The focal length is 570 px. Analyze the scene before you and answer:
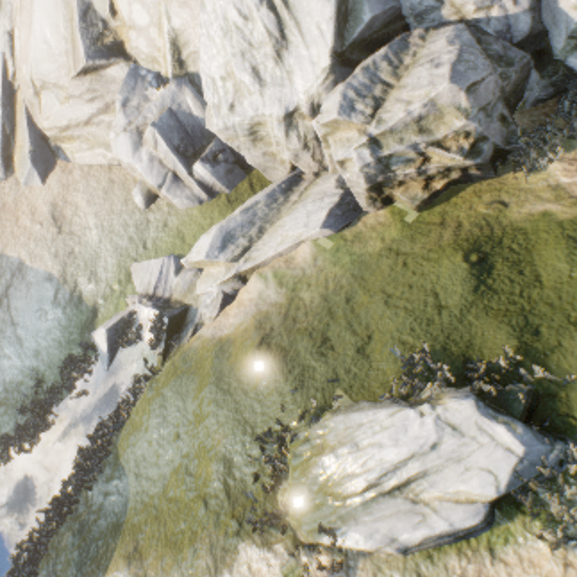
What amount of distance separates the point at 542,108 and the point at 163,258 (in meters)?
9.98

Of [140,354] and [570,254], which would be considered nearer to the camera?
[570,254]

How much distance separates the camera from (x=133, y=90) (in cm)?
1703

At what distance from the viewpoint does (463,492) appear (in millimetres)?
8749

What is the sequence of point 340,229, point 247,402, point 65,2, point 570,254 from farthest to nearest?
1. point 65,2
2. point 340,229
3. point 247,402
4. point 570,254

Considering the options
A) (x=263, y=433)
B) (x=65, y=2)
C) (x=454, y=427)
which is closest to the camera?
(x=454, y=427)

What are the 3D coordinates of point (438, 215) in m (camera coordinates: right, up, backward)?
(2.88, 1.53, -12.00)

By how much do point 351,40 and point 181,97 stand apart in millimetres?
5971

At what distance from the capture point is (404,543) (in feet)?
29.0

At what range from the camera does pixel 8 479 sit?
16109 millimetres

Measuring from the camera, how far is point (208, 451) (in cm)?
1190

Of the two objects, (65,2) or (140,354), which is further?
(65,2)

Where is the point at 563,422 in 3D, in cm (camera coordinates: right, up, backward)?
(354, -168, -880)

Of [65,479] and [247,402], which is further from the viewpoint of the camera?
[65,479]

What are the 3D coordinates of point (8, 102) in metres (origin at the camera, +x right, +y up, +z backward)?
(-11.51, 7.59, -21.14)

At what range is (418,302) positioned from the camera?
11.0m

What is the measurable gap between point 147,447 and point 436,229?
7811mm

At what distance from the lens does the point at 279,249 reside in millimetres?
13775

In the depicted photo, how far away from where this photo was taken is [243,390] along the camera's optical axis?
12.1 meters

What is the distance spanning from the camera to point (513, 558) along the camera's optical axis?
8.28m

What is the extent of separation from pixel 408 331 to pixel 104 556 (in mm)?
8024

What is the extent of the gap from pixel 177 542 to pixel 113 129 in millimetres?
12509

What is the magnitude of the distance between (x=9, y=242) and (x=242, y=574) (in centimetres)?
1525
